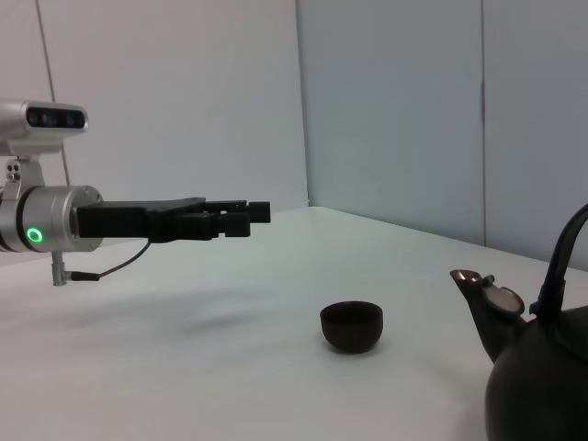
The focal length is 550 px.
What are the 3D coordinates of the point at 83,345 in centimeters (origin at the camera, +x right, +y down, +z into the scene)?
(-19.1, 10.9, 49.3)

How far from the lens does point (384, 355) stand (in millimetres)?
439

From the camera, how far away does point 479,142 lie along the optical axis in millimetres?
691

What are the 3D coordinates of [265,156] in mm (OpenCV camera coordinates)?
(-60, -112, 951)

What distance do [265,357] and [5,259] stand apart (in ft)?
1.638

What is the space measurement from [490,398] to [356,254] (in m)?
0.439

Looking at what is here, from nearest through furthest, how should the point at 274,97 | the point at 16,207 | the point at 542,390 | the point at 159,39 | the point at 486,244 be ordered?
the point at 542,390 < the point at 16,207 < the point at 486,244 < the point at 159,39 < the point at 274,97

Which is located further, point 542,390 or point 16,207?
point 16,207

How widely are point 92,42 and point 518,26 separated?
1.802 feet

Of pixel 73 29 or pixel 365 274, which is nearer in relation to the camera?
pixel 365 274

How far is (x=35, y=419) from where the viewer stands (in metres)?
0.383

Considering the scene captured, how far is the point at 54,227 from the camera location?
45.5cm

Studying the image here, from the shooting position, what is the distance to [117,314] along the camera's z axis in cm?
56.0

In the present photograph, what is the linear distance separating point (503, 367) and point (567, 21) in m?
0.435

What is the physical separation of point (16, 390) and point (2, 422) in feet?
0.141

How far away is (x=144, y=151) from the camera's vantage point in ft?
2.750

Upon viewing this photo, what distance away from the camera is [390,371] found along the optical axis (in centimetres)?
41.4

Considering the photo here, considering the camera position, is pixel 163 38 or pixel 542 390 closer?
pixel 542 390

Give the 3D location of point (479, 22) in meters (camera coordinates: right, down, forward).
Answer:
(0.208, -0.232, 0.654)

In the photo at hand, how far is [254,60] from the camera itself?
2.980ft

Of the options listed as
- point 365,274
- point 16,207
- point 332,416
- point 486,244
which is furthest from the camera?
point 486,244

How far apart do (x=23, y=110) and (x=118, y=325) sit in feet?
0.696

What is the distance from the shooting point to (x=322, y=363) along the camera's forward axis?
1.418ft
